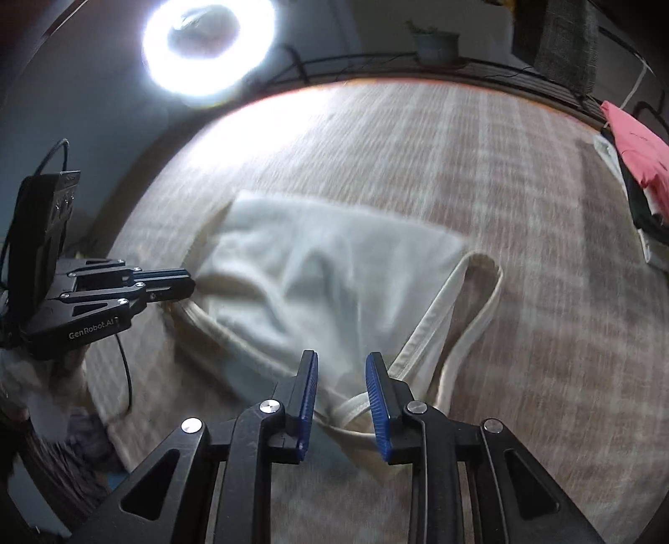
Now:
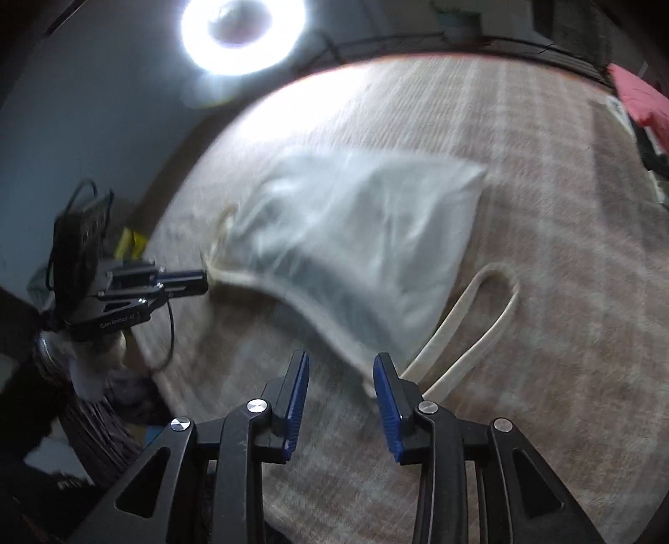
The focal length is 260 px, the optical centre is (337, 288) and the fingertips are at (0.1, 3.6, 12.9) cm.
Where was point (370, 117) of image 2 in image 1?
[330, 158]
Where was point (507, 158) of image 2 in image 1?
[490, 224]
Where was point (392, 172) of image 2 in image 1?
[358, 237]
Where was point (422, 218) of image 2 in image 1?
[394, 303]
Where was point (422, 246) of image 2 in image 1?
[395, 342]
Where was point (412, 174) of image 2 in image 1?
[382, 242]
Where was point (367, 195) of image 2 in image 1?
[329, 265]
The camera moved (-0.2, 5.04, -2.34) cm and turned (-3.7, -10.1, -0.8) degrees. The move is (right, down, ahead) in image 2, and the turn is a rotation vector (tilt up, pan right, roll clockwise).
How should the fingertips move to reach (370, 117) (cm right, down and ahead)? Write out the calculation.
In image 1: (330, 158)
Lens distortion: too large to triangulate
Estimated depth ≈ 23.8 cm
Right of the camera ≈ 3.6 cm
Down from the camera ≈ -18.9 cm
From the fingertips = (right, down, depth) - fingertips = (3.6, -18.9, 23.8) - (0.1, 3.6, 12.9) = (3.5, -22.5, 10.9) cm
Between the fingers? no
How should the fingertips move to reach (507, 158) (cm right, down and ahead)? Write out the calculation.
In image 1: (490, 224)
Lens distortion: too large to triangulate
Estimated depth ≈ 15.2 cm
Right of the camera ≈ 13.4 cm
Down from the camera ≈ -10.2 cm
From the fingertips = (right, down, depth) - fingertips = (13.4, -10.2, 15.2) - (0.1, 3.6, 12.9) = (13.3, -13.8, 2.3) cm
Between the fingers? no
